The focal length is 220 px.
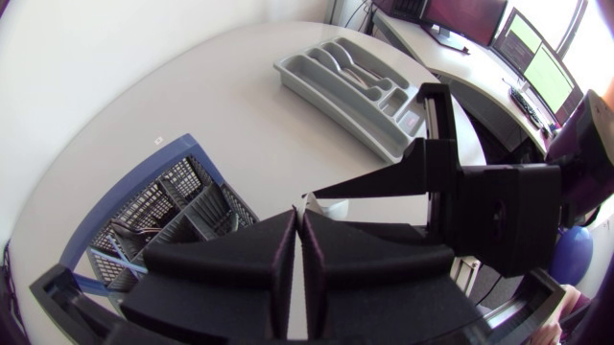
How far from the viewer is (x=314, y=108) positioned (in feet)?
1.59

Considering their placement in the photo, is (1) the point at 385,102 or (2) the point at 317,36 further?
(2) the point at 317,36

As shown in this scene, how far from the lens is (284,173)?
0.39 m

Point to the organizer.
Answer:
[330, 101]

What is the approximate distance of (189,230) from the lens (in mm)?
249

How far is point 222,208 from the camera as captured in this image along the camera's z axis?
0.969 ft

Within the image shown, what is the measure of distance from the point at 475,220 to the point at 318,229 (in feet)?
0.29

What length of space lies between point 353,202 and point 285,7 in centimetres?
89.0

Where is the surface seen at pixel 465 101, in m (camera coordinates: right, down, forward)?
(1.619, -0.534, 1.594)

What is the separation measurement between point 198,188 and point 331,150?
0.26 meters

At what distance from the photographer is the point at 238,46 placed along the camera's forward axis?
606 mm

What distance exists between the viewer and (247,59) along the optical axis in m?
0.57

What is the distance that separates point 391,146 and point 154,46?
2.296ft

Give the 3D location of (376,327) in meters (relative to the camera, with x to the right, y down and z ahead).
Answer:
(0.014, 0.030, 0.028)

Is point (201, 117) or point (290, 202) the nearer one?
point (290, 202)

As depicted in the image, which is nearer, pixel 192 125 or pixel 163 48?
pixel 192 125

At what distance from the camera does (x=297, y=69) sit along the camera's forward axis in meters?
0.53

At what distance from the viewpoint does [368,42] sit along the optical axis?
71.5 cm
